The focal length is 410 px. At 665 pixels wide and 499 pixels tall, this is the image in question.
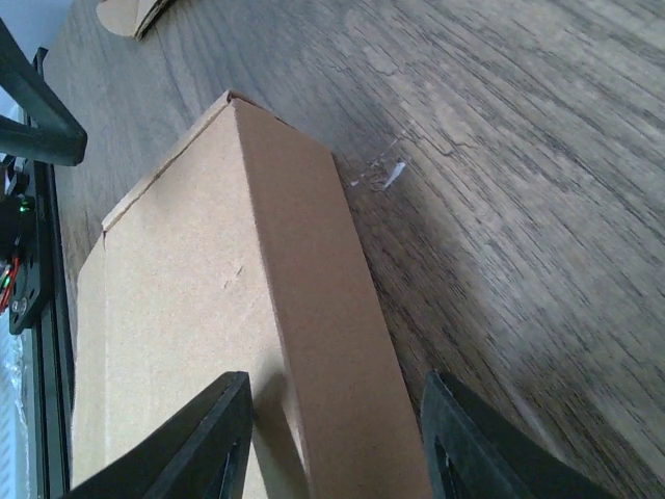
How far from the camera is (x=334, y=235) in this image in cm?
13.6

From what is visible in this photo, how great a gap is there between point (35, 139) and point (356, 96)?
12.6 centimetres

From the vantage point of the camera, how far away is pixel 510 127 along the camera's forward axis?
0.407 ft

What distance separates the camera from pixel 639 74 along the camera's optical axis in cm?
10.6

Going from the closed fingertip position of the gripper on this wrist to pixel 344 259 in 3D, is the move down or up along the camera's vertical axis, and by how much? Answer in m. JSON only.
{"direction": "up", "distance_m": 0.031}

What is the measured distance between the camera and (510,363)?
11.2 centimetres

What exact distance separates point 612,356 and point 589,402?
0.042ft

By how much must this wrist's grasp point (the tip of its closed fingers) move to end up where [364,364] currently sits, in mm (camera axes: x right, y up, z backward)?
(8, 2, -20)

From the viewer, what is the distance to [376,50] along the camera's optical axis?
6.47 inches

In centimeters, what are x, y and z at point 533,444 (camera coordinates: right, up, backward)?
(3.1, -3.0, -6.1)

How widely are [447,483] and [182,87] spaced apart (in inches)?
10.51

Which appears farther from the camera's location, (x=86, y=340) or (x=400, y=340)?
(x=86, y=340)

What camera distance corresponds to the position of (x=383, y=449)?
0.105 metres

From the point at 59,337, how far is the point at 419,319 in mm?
298

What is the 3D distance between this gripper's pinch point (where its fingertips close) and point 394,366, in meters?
0.037

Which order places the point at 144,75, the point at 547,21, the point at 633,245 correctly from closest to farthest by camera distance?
the point at 633,245
the point at 547,21
the point at 144,75

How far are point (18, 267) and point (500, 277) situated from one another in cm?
42.0

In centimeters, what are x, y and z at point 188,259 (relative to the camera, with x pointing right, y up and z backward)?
(-4.4, -0.3, -12.6)

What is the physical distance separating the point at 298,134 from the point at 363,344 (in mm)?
81

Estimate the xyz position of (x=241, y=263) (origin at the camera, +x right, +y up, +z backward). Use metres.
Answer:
(-0.024, -0.004, -0.109)

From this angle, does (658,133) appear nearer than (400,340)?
Yes

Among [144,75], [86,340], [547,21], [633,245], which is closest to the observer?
[633,245]

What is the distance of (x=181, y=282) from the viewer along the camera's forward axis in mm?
126

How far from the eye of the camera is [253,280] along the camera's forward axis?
105 millimetres

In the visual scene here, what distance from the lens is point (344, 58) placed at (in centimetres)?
17.5

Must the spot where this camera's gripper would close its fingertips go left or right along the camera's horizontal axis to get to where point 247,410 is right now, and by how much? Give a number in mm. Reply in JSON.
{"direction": "left", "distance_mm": 19}
